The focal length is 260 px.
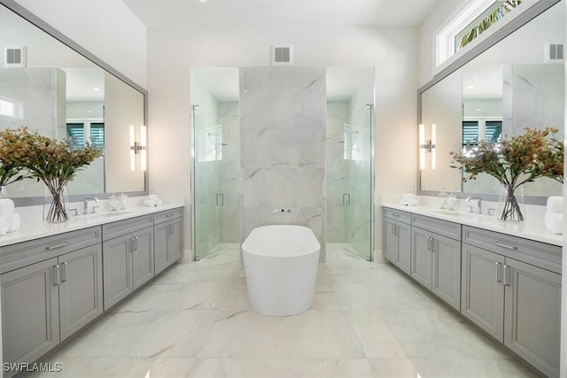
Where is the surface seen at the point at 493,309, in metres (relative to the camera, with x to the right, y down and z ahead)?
(1.49, 0.85, 1.82)

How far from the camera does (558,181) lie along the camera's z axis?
186cm

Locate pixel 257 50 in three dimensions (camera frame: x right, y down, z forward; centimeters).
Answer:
(-39, -206, 380)

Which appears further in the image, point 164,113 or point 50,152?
point 164,113

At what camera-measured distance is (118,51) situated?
325 centimetres

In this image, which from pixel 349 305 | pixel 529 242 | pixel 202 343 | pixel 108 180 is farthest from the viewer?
pixel 108 180

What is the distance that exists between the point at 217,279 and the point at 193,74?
118 inches

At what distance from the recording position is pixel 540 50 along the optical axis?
201 centimetres

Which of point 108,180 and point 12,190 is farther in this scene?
point 108,180

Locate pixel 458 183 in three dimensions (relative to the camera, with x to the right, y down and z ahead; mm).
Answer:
(2052, -62, 3006)

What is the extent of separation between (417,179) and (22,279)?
4261 millimetres

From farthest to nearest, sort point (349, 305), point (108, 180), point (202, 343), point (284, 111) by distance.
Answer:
point (284, 111) > point (108, 180) > point (349, 305) > point (202, 343)

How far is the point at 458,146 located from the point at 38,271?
3.94 metres

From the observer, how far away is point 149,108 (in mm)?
3840

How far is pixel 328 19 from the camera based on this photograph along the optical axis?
3.60 metres

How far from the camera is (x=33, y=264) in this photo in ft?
5.13

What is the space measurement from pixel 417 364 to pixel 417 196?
2.58 m

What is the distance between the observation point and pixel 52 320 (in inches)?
66.0

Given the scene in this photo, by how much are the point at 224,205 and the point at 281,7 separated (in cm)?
317

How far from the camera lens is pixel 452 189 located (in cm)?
312

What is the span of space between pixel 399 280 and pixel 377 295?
24.1 inches

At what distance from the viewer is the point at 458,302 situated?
2193mm

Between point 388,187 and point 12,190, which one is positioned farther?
point 388,187
